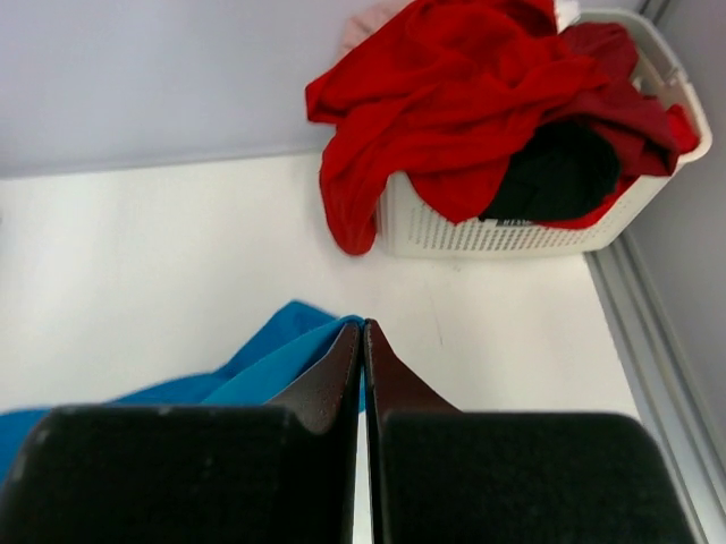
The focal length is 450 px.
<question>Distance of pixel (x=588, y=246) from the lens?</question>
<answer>The depth is 0.588 meters.</answer>
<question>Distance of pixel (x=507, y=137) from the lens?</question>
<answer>The depth is 0.380 meters.</answer>
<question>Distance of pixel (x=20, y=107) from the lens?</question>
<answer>The depth is 0.609 meters.</answer>
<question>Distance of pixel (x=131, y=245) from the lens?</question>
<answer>The depth is 0.640 meters.</answer>
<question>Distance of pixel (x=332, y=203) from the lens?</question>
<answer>The depth is 0.502 meters.</answer>
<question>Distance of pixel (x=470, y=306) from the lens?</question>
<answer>The depth is 0.573 meters.</answer>
